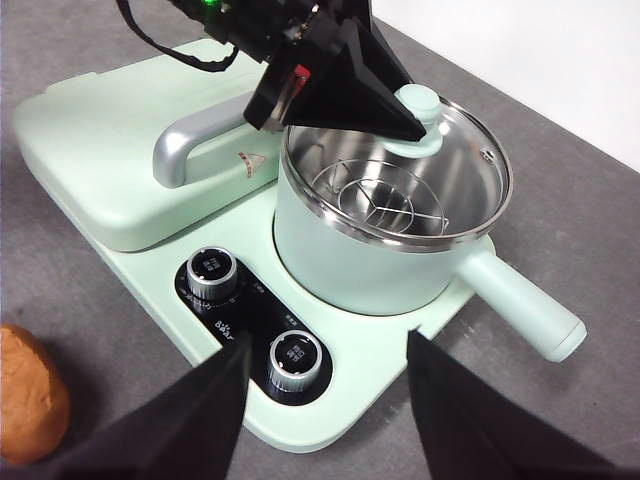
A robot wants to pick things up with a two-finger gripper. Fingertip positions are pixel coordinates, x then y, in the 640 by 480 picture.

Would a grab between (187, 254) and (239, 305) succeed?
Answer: Yes

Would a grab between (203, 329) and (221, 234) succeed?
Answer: Yes

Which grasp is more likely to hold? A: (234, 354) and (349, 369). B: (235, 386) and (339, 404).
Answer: A

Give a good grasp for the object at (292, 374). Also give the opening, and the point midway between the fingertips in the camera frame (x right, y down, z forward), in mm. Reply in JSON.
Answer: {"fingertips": [[252, 352], [333, 375]], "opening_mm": 54, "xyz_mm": [-22, 81, 290]}

